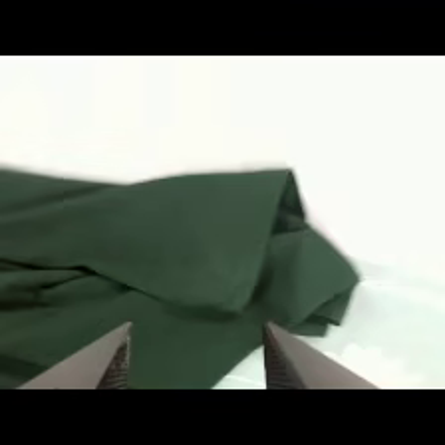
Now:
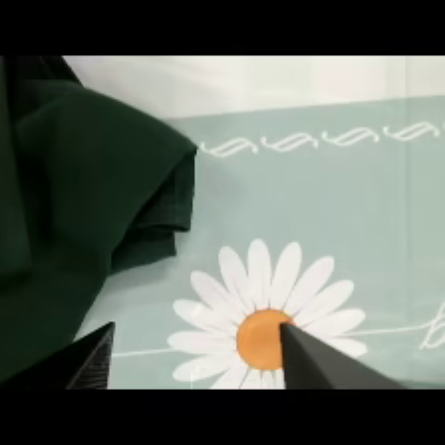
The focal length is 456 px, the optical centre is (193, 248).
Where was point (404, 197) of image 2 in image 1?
out of view
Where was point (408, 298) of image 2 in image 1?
out of view
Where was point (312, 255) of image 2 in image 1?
[410, 371]
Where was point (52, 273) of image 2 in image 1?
[248, 320]
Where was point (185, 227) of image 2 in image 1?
[338, 323]
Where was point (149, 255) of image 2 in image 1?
[309, 331]
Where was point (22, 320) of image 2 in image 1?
[216, 341]
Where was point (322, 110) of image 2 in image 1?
out of view
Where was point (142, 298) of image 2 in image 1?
hidden
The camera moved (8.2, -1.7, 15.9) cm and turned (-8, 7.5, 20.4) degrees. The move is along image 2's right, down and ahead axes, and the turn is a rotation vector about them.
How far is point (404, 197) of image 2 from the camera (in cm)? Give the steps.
Match in image 1: out of view, so can't triangulate
Depth by eye: about 27.2 cm
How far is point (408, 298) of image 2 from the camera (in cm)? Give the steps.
Match in image 1: out of view, so can't triangulate
Depth by eye: about 27.9 cm
